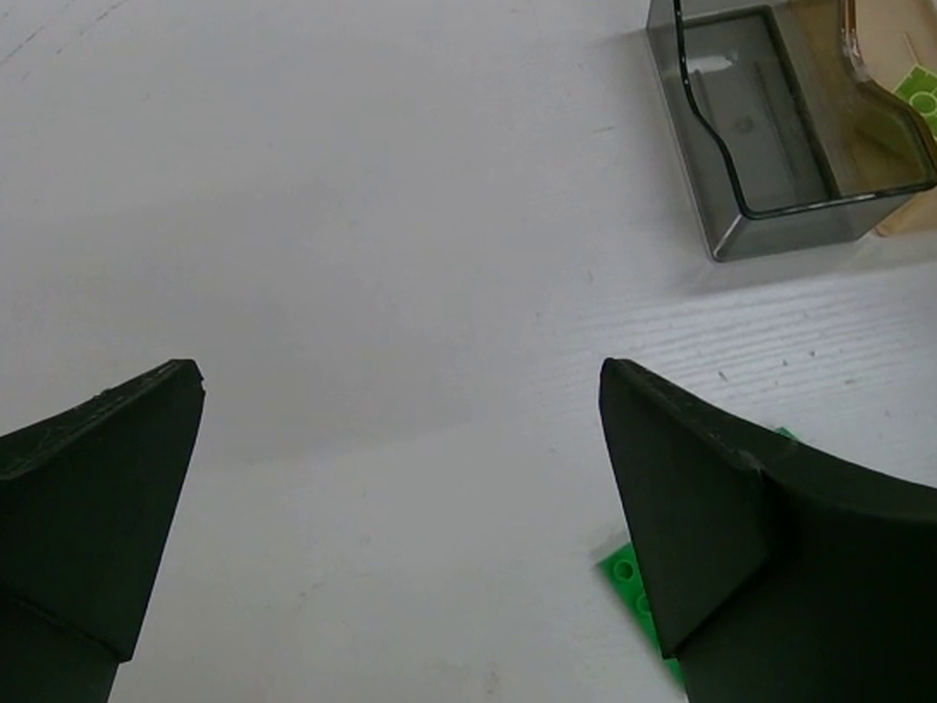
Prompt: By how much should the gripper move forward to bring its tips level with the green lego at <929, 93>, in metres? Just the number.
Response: 0.198

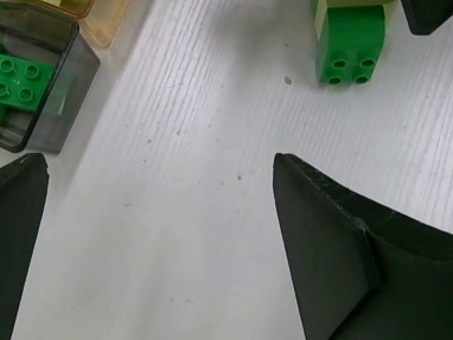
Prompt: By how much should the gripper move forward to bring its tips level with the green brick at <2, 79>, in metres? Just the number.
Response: 0.123

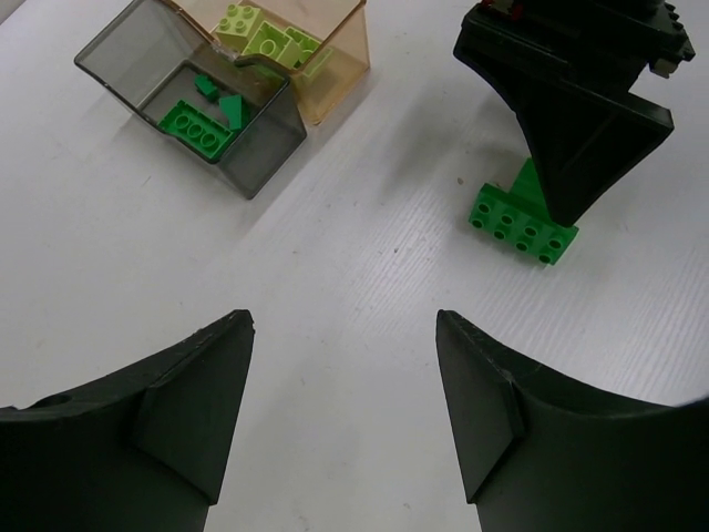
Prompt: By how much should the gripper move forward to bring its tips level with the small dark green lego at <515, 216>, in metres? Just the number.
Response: 0.114

